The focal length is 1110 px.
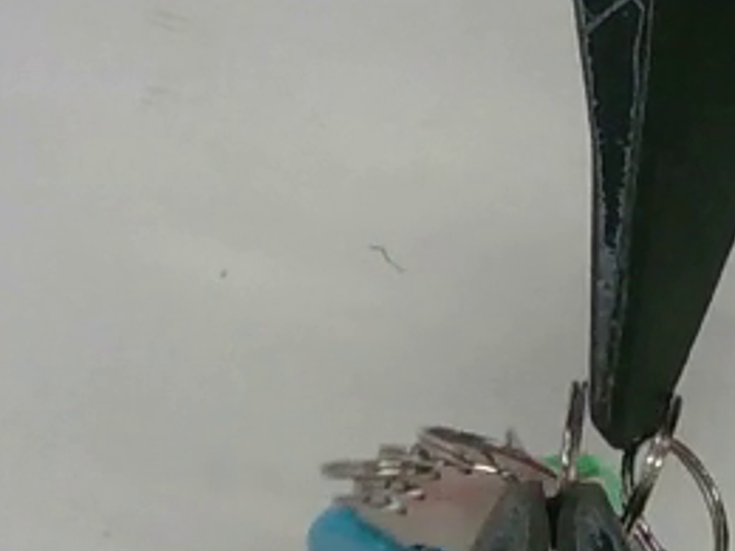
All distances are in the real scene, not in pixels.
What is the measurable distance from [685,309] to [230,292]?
0.27 meters

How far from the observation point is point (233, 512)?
13.52 inches

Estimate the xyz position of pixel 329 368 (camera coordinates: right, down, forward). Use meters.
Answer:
(-0.012, 0.031, 0.373)

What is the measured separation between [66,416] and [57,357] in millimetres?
26

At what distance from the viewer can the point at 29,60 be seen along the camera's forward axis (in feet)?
1.68

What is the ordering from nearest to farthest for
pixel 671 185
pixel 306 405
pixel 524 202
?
1. pixel 671 185
2. pixel 306 405
3. pixel 524 202

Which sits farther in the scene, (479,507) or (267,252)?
(267,252)

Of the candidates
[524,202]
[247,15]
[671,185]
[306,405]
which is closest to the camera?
[671,185]

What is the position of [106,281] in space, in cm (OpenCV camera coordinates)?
(-9.1, 0.3, 41.7)

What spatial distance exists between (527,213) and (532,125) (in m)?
0.05

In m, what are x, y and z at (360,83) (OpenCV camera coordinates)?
(-0.001, -0.078, 0.466)

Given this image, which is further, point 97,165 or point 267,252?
point 97,165

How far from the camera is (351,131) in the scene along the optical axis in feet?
1.47

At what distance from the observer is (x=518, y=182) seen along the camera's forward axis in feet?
1.36

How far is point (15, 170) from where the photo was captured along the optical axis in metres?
0.47

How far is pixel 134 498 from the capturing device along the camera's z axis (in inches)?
13.91

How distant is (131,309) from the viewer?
15.97 inches

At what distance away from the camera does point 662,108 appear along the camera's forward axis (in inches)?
5.12

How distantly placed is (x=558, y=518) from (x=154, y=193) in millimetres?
337

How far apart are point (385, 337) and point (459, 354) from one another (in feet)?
0.09

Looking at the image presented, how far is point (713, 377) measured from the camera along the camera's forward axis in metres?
0.34

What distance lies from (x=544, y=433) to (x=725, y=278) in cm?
8.8
